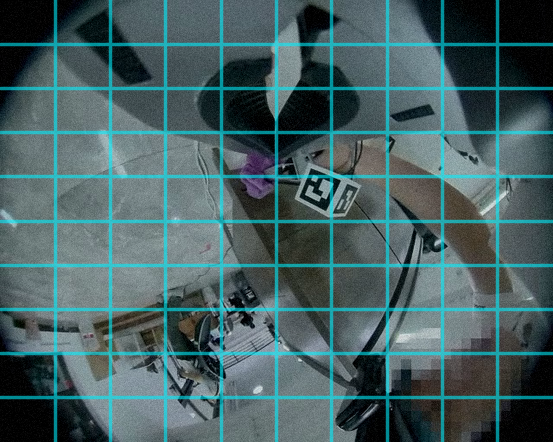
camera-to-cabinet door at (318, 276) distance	0.245 m.
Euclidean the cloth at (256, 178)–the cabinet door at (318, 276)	0.242 m.
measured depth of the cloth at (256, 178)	0.277 m.
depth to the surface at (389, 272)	0.307 m.
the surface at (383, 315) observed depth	0.226 m.
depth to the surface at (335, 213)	0.196 m.
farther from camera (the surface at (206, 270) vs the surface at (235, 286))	The surface at (235, 286).
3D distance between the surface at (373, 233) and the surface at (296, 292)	0.346 m.
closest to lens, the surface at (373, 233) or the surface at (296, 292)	The surface at (296, 292).
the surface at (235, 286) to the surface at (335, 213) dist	2.718 m.
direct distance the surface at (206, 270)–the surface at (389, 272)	1.565 m.
